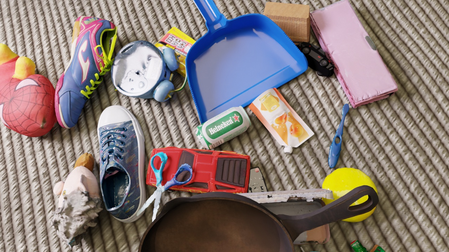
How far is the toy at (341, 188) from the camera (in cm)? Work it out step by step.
Endpoints: (322, 188), (376, 188)
Real span ≈ 9.3 cm
Apparent span = 376 − 322 = 54 px
Focal length ≈ 320 px
Distance from the camera = focal length × real span / apparent span = 320 × 9.3 / 54 = 55.1 cm
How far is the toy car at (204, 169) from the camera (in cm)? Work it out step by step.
Endpoints: (147, 166), (249, 175)
Real span ≈ 18.8 cm
Apparent span = √((249 − 147)² + (175 − 166)²) = 102 px
Distance from the camera = focal length × real span / apparent span = 320 × 18.8 / 102 = 59.0 cm
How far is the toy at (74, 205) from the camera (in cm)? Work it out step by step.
Endpoints: (87, 153), (71, 246)
Real span ≈ 16.8 cm
Apparent span = √((87 − 71)² + (246 − 153)²) = 94 px
Distance from the camera = focal length × real span / apparent span = 320 × 16.8 / 94 = 57.2 cm
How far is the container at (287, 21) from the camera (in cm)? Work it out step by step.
Endpoints: (263, 13), (309, 13)
Real span ≈ 9.8 cm
Apparent span = 309 − 263 = 46 px
Distance from the camera = focal length × real span / apparent span = 320 × 9.8 / 46 = 68.2 cm
